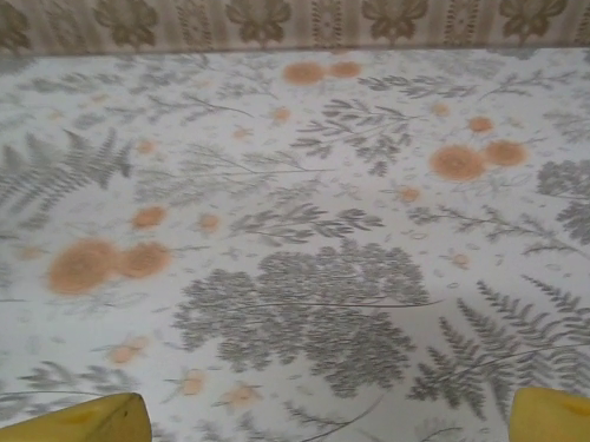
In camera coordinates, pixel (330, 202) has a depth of 34cm.
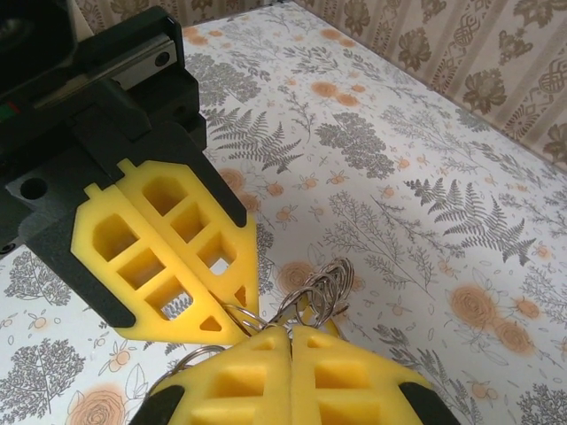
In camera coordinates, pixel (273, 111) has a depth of 49cm.
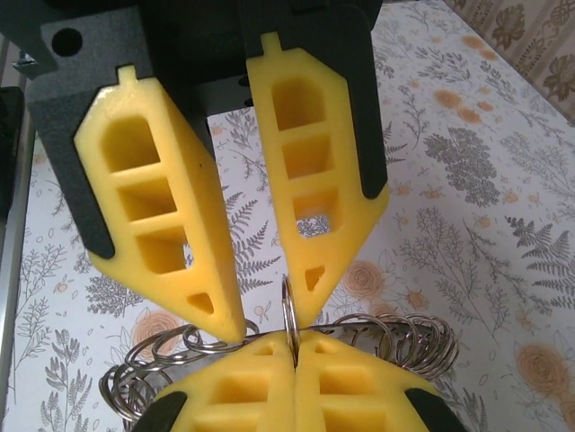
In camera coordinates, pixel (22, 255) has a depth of 33cm.
